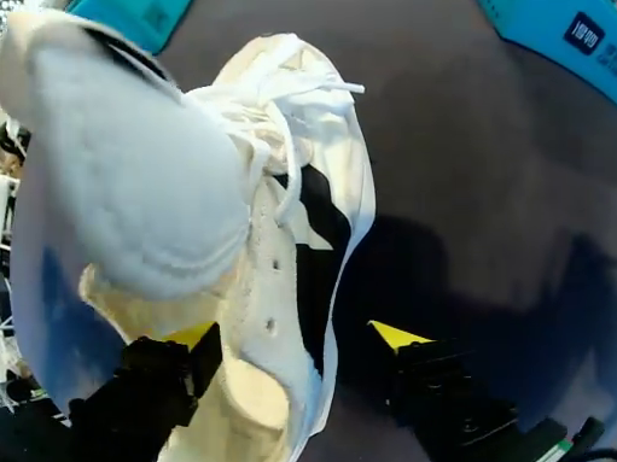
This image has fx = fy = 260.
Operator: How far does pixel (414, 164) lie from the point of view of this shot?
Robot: 16.1 centimetres
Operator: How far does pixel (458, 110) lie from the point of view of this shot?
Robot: 15.8 centimetres
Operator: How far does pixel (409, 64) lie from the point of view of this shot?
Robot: 16.8 centimetres
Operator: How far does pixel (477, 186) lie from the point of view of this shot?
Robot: 15.1 centimetres
